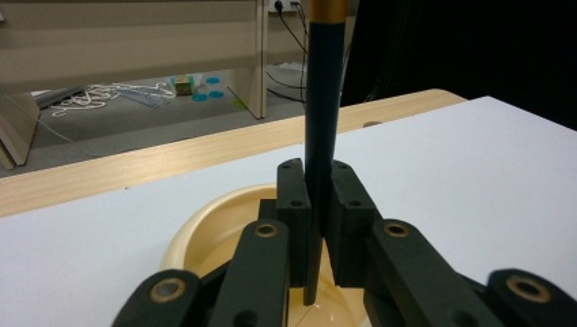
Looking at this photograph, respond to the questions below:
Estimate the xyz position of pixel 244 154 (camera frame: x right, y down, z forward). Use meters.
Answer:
(-0.057, -0.012, 0.379)

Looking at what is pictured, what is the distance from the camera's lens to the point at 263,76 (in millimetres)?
1639

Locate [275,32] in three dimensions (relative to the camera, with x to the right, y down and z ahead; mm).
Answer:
(-67, -678, 1518)

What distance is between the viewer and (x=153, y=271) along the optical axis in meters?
0.219

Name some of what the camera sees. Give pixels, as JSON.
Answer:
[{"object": "slim dark rod", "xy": [323, 123]}]

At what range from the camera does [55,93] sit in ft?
6.075

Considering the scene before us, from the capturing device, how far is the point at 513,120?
46.4 cm

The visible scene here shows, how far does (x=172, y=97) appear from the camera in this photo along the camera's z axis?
78.76 inches

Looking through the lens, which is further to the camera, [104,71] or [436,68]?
[104,71]

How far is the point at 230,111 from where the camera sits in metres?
1.893

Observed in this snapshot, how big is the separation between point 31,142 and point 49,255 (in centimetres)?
168.0

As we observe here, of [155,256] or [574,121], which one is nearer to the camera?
[155,256]

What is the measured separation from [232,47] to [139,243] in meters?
1.413

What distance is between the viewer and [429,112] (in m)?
0.468

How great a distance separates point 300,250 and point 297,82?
7.512 feet

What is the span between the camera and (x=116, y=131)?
5.307 feet

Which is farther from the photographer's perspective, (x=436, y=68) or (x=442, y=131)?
(x=436, y=68)

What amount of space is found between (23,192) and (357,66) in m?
1.348
